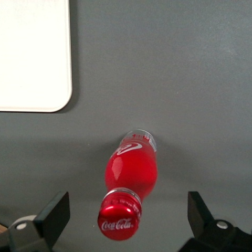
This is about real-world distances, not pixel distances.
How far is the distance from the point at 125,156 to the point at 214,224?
10.7cm

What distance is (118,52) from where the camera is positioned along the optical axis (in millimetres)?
283

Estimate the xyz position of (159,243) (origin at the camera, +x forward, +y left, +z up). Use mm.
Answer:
(327, -56, -193)

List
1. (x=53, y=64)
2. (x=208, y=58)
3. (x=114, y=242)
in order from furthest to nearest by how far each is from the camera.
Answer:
1. (x=114, y=242)
2. (x=53, y=64)
3. (x=208, y=58)

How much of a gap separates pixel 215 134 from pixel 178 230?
0.17 metres

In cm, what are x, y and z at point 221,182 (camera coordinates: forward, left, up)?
(29.9, -14.5, -8.6)

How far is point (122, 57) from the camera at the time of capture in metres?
0.28

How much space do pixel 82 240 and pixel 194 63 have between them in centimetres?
33.1

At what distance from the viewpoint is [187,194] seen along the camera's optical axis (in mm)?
308

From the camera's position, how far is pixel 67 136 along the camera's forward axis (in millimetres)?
311

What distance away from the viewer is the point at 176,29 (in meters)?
0.27

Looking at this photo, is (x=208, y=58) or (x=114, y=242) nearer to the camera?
(x=208, y=58)

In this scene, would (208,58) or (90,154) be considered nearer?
(208,58)

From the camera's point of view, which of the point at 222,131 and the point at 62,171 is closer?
the point at 222,131

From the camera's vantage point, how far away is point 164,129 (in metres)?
0.29

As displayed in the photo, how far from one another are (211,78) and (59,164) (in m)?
0.26

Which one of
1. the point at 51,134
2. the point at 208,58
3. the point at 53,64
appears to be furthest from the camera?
the point at 51,134

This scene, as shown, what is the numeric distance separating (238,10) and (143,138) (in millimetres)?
211

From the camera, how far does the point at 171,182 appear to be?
30.7 cm

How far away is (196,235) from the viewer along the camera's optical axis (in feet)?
0.35

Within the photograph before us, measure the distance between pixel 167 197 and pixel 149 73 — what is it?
191 mm

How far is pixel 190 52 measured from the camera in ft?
0.89

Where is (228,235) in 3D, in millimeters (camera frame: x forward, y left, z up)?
(85, -44, -48)
